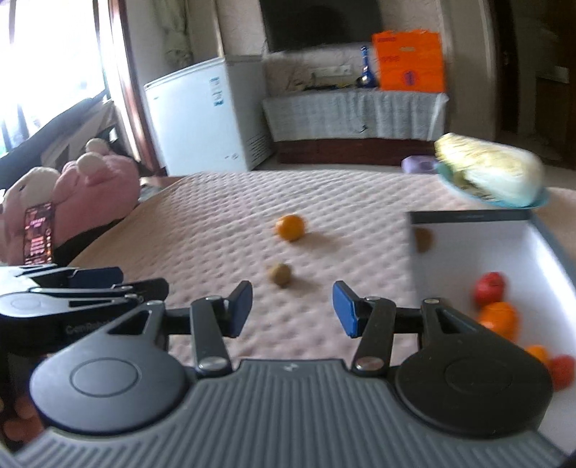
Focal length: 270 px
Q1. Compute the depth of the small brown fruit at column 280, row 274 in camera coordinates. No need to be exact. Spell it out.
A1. Two hundred sixty-four millimetres

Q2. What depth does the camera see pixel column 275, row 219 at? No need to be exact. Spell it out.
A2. Three hundred eighty-seven millimetres

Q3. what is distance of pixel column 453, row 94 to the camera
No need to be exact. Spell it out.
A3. One thousand five hundred seventeen millimetres

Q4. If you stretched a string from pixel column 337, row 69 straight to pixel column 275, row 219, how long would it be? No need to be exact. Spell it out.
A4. One thousand eight hundred seventy-two millimetres

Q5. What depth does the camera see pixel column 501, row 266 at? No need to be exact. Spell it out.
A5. Two hundred twenty-one millimetres

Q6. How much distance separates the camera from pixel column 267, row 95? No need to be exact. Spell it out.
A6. Two thousand eighty-three millimetres

